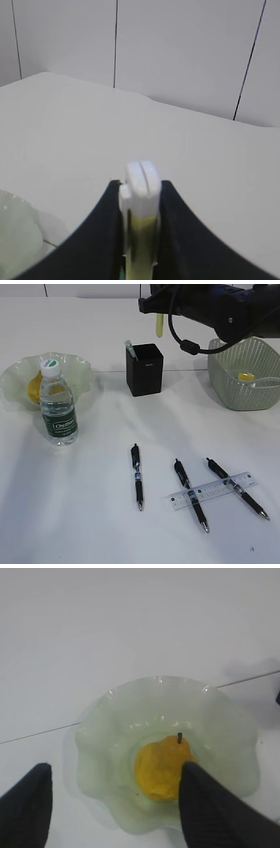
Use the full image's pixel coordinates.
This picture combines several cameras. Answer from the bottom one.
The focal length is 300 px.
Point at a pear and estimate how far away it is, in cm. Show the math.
Pixel: (159, 769)
Opposite edges: (136, 782), (194, 759)
Size in pixels = sqrt((194 - 136)^2 + (782 - 759)^2) = 62 px
Real size ≈ 7.1 cm
Distance from the camera = focal length * real size / size in pixels = 300 * 7.1 / 62 = 34.4 cm
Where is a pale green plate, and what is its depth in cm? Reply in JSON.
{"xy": [97, 727], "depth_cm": 40.5}
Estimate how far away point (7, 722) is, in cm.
48.8
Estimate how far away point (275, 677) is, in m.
0.468
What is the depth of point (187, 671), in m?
0.500
